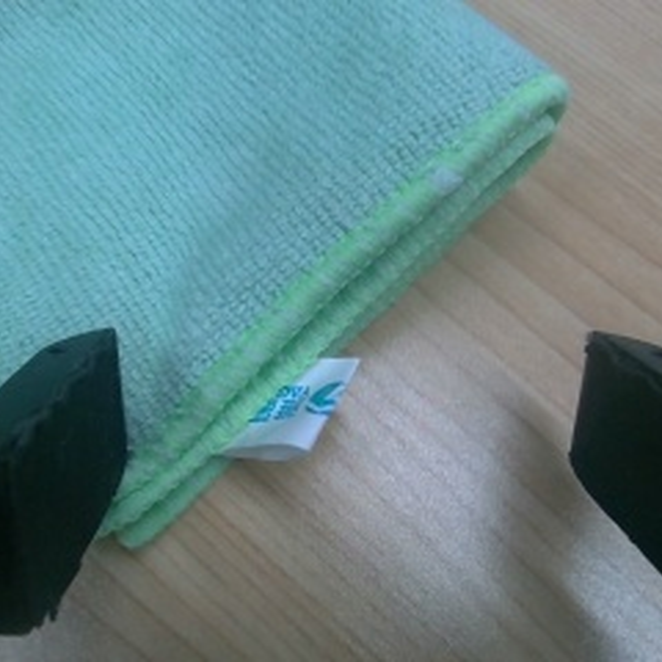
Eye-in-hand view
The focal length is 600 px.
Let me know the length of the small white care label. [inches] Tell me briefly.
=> Taking its longest dimension, the small white care label measures about 0.8 inches.
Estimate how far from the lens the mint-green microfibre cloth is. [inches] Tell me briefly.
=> The camera is separated from the mint-green microfibre cloth by 4.5 inches.
